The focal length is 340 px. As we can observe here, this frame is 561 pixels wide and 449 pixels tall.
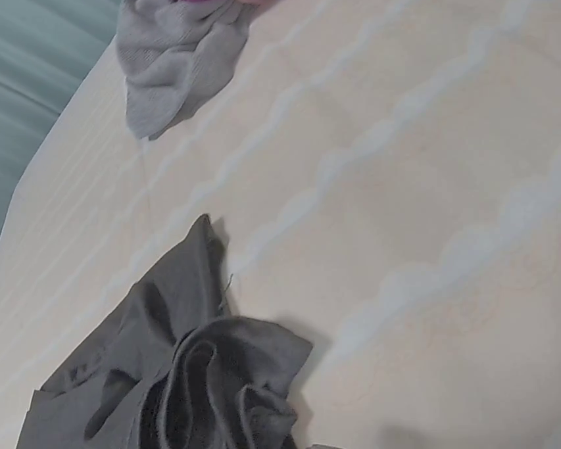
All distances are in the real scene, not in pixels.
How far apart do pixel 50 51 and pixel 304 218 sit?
1596 millimetres

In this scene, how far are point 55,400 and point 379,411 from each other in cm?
25.6

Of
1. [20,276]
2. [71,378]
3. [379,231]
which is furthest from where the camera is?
[20,276]

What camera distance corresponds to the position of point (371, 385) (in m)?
0.130

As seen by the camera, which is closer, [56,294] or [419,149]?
[419,149]

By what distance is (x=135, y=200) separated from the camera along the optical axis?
32.8cm

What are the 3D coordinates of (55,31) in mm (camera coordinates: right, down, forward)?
(-855, -875, 1164)

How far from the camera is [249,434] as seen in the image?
0.401 feet

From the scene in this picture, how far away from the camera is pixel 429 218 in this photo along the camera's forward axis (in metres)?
0.151

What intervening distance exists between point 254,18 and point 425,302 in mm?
330

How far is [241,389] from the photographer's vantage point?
13.6 cm

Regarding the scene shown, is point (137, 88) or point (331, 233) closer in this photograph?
point (331, 233)

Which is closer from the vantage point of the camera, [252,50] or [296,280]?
[296,280]

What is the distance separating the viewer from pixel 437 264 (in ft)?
0.459

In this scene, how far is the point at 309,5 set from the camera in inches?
11.34

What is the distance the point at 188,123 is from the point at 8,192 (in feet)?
6.202

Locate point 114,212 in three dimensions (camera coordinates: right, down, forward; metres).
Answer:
(-0.178, -0.017, 0.347)

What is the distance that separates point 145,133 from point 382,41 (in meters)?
0.251

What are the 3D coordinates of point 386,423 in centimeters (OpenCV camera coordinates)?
(4.4, 7.0, 11.9)

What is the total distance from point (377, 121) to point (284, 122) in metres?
0.069

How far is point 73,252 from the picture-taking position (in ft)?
1.240

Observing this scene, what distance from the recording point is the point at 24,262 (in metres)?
0.543

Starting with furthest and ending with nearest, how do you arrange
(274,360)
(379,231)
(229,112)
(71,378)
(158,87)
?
(158,87) > (229,112) > (71,378) > (379,231) > (274,360)
